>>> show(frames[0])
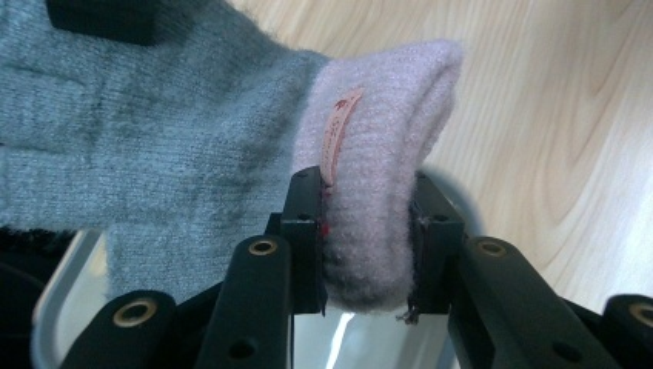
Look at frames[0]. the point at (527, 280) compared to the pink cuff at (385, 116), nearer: point at (527, 280)
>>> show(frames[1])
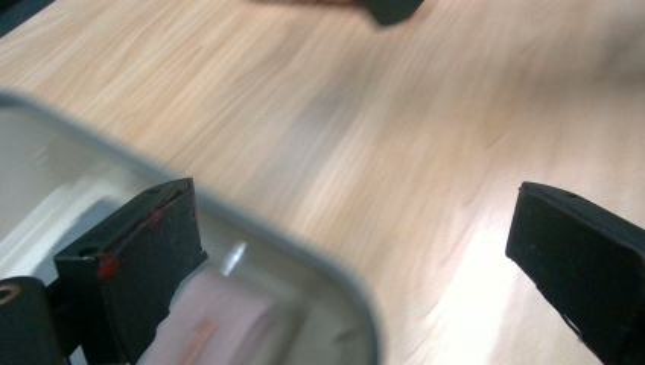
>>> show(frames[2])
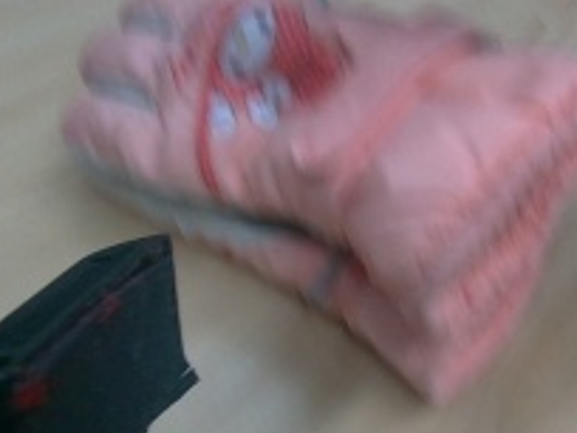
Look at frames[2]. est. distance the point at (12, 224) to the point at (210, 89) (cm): 11
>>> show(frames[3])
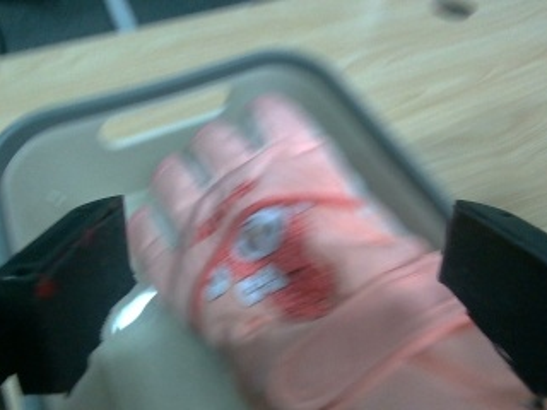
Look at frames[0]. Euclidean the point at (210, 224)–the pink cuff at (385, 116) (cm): 8
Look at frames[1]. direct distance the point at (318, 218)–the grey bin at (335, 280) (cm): 5
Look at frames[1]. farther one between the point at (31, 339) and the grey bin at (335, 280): grey bin at (335, 280)
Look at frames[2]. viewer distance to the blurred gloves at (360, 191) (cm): 17
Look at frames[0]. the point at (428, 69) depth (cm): 10
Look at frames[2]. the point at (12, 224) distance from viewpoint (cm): 27
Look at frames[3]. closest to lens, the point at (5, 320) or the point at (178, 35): point at (5, 320)
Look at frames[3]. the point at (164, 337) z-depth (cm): 21
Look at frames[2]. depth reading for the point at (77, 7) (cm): 39
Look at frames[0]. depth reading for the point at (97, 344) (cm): 5
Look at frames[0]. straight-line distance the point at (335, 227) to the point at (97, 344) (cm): 6
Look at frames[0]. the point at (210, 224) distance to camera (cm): 13
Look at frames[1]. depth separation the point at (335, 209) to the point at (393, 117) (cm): 4
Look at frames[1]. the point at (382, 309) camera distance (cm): 21
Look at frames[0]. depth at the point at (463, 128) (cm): 24
